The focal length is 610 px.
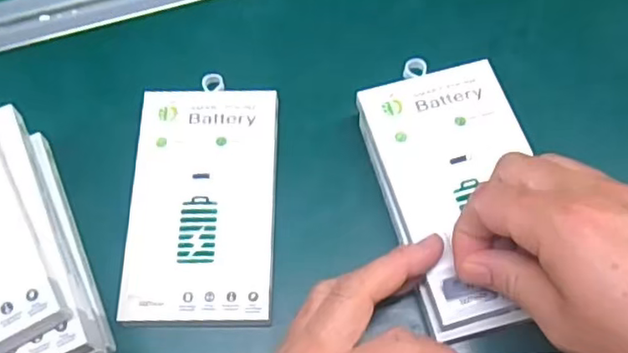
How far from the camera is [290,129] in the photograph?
0.365m

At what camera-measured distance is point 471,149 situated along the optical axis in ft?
1.067

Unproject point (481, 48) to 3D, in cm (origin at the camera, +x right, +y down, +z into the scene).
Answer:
(10.5, -8.0, 38.7)

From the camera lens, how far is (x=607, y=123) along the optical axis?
36.2 cm

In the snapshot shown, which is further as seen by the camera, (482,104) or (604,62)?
(604,62)

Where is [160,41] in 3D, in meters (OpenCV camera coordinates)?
(-0.098, -0.086, 0.393)

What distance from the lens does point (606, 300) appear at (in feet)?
0.737

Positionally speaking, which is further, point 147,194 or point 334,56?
point 334,56

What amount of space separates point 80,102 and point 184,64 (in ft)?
0.216

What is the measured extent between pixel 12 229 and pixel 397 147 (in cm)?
19.1

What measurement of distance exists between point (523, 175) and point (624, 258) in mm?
62

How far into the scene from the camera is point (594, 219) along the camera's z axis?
0.234 m

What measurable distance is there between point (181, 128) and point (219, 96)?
0.031 metres

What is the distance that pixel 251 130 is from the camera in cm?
34.9

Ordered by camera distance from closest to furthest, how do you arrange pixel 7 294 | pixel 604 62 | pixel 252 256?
pixel 7 294 → pixel 252 256 → pixel 604 62

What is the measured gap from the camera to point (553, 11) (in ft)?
1.282

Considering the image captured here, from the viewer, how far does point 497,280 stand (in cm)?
27.3

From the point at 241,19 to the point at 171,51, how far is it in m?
0.050

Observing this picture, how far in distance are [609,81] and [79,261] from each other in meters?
0.322

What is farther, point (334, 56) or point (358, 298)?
point (334, 56)

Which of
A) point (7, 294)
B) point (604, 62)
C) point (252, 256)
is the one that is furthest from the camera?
point (604, 62)

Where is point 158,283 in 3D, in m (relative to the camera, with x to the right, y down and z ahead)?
(-0.080, 0.055, 0.316)

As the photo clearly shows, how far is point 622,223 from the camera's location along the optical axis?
232 millimetres
